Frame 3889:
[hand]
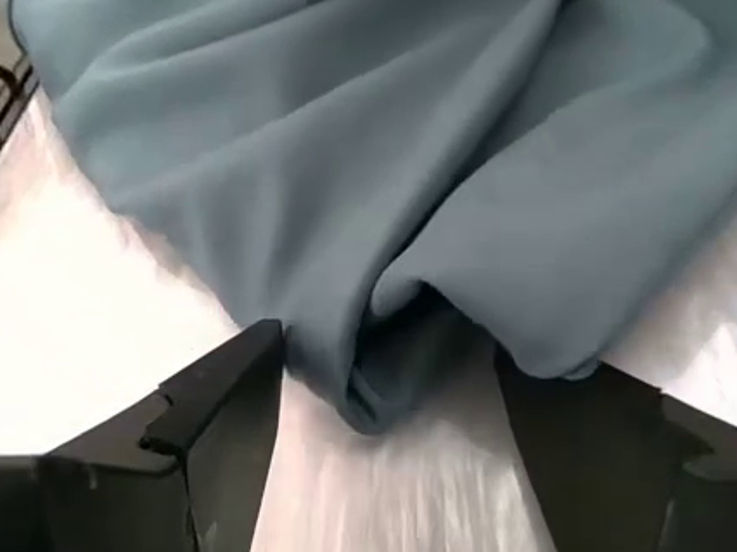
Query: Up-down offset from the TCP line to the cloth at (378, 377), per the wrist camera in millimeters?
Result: down: 8 mm
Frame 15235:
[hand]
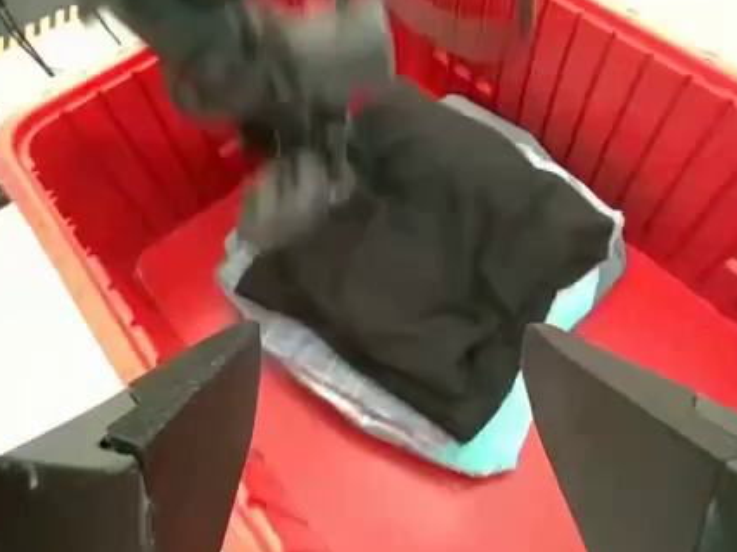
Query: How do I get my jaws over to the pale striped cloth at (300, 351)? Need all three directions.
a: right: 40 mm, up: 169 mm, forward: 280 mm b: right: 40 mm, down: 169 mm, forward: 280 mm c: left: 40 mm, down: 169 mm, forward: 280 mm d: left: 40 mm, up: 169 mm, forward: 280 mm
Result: c
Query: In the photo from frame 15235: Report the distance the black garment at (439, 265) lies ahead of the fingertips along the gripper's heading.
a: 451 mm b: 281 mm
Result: b
